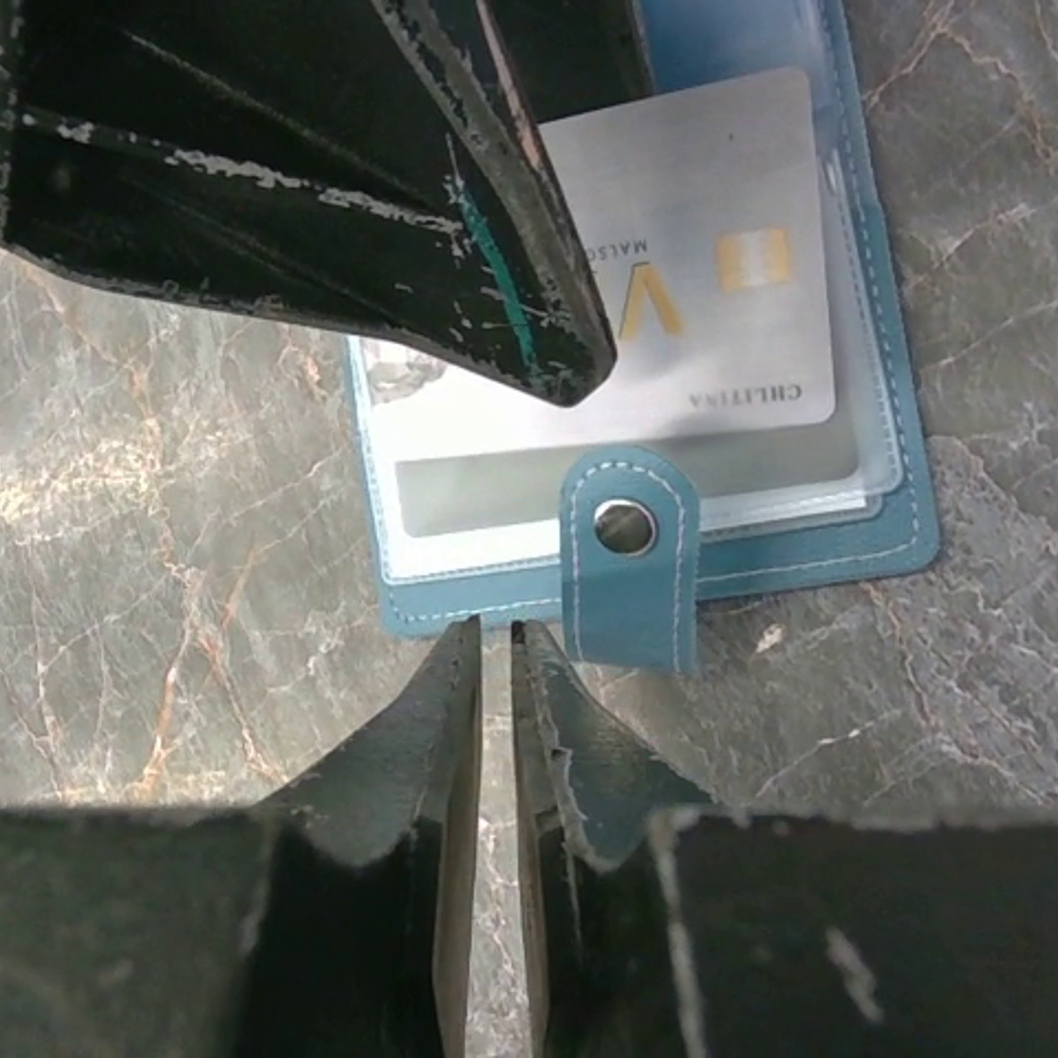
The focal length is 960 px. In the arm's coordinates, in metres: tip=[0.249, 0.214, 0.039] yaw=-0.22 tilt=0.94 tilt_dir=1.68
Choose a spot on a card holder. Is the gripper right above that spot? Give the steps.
Card holder: at (836, 523)
Spot straight below the gripper: (567, 619)
Error right in the picture ~ 0.048 m
Error up in the picture ~ 0.018 m
Picture right, in the arm's axes = (cos(yaw), sin(yaw)) = (cos(-0.22), sin(-0.22)) = (0.976, -0.218)
Picture up, in the arm's axes = (-sin(yaw), cos(yaw)) = (0.218, 0.976)
Move = error right * picture right + error up * picture up = 0.048 * (0.976, -0.218) + 0.018 * (0.218, 0.976) = (0.051, 0.007) m
Goal = tip + move = (0.249, 0.214) + (0.051, 0.007) = (0.300, 0.221) m
Distance to move = sqrt(0.051**2 + 0.007**2) = 0.051 m
Lined up (within 0.02 m)? 0.051 >= 0.02, so no
